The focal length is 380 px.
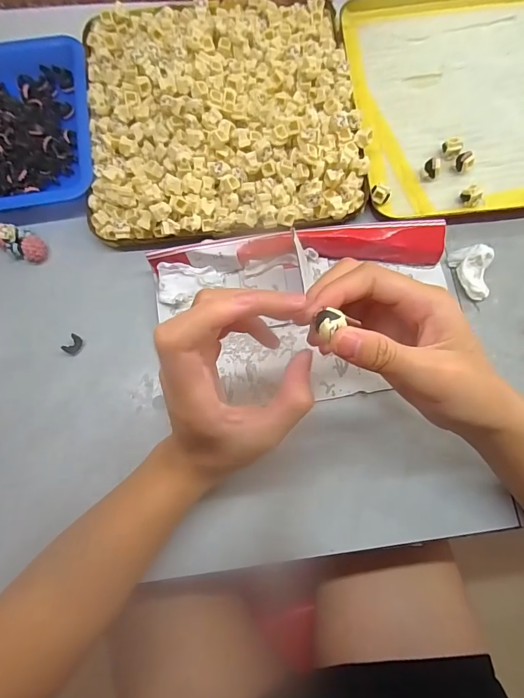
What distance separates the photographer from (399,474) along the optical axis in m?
0.288

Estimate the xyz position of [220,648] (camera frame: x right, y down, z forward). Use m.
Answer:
(-0.043, 0.313, 0.388)

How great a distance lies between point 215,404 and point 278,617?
0.356 m

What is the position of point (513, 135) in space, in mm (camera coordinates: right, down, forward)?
(227, -192, 352)

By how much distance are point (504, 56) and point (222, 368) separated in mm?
403

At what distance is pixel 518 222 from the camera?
13.23 inches

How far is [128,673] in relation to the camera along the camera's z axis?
351 millimetres

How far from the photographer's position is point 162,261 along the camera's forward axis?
0.317 metres

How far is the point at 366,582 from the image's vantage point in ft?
1.359

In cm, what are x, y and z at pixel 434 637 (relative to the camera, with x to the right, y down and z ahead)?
(17.4, 29.2, 37.3)

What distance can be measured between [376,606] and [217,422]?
1.154 feet

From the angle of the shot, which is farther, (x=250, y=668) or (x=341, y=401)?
(x=250, y=668)

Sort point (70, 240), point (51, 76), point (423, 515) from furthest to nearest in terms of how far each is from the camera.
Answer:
point (51, 76), point (70, 240), point (423, 515)

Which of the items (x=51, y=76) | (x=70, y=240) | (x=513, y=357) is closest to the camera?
(x=513, y=357)

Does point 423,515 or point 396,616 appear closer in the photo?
point 423,515

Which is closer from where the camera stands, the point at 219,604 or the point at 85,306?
the point at 85,306

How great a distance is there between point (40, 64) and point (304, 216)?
28.8cm

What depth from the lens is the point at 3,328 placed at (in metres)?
0.323

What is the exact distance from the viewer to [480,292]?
30.9cm

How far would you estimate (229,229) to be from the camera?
32.4 cm

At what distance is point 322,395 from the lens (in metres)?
0.301

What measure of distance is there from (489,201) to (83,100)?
0.366 meters

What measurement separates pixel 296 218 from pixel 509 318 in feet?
0.633
